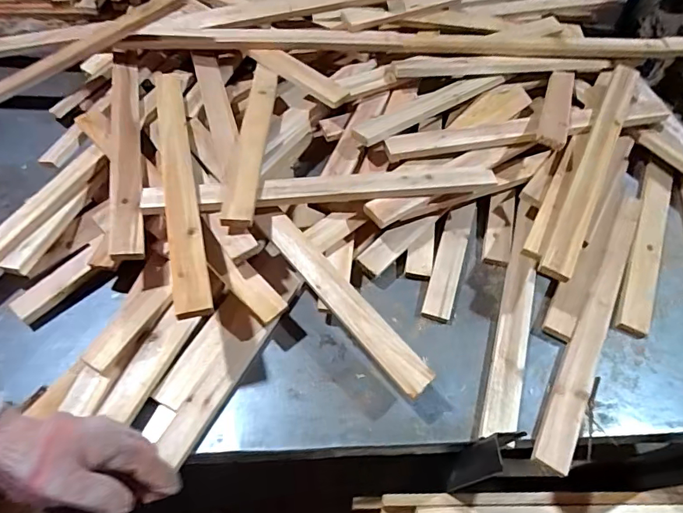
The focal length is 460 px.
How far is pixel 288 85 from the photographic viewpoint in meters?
0.806

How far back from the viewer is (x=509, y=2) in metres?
0.927

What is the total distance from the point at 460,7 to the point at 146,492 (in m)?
0.923

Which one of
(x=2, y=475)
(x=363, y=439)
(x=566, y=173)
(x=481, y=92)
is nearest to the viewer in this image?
(x=2, y=475)

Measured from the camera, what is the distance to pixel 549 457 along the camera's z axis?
0.545 m

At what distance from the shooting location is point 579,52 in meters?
0.832

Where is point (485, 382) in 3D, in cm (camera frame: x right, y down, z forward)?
(19.1, 16.6, 60.4)

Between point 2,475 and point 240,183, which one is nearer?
point 2,475

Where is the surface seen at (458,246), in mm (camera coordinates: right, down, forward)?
(177, -15, 691)

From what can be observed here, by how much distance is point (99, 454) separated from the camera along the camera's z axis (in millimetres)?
390

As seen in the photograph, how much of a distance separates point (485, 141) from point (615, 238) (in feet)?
0.823

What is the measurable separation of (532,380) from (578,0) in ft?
2.469

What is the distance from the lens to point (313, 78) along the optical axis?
79.0 cm

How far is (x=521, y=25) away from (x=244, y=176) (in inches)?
25.11

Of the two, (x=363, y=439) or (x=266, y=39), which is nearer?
(x=363, y=439)

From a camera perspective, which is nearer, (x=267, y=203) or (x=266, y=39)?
(x=267, y=203)

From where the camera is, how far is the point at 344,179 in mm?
648

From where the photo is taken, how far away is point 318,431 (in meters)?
0.567

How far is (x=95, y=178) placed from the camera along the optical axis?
692 mm

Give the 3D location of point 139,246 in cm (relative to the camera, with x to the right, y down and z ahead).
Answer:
(-25.7, -1.3, 58.2)

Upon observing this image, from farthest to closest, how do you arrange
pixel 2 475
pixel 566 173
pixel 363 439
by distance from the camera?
pixel 566 173 > pixel 363 439 > pixel 2 475

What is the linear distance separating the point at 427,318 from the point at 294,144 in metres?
0.353

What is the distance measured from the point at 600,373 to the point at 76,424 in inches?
24.24
